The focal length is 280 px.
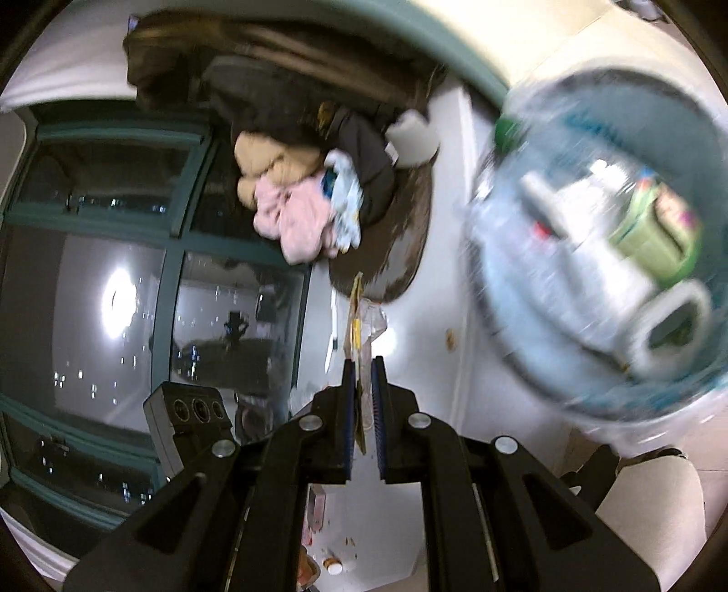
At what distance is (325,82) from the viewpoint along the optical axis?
0.339 meters

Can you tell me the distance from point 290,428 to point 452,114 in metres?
0.551

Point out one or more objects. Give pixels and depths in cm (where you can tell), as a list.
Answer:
- bag (592,273): 15.3 cm
- card (357,319)

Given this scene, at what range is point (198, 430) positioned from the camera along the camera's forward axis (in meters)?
0.166

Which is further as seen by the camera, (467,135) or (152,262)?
(152,262)

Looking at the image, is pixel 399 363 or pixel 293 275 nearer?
pixel 399 363

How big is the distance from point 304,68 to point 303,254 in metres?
0.436

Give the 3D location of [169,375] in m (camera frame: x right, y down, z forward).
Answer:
(-0.701, 0.267, 0.823)

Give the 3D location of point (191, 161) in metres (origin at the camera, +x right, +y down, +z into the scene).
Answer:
(-0.671, -0.558, 0.855)

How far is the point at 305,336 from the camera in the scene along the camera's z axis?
101.8 cm

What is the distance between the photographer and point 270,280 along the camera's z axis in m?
1.030

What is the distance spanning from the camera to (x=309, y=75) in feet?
1.086

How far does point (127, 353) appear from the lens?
745 mm

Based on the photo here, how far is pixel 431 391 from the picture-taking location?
1.254ft

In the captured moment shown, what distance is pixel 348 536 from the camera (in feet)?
1.654

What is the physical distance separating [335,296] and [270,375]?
469mm

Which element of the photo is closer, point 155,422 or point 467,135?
point 155,422

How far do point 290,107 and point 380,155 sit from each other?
0.178m
